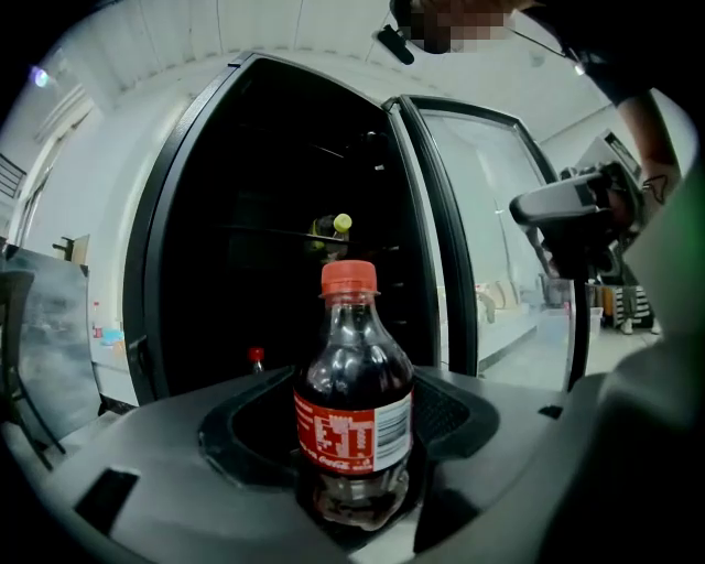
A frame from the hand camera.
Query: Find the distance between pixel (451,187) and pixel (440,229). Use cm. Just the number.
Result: 8.6
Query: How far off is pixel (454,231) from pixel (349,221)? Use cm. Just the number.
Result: 18.1
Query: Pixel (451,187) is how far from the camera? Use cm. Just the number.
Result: 24.4
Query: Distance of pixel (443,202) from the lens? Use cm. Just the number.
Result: 24.2
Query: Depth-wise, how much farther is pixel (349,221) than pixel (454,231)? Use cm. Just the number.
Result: 6.5
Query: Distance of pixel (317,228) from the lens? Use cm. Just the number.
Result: 34.0
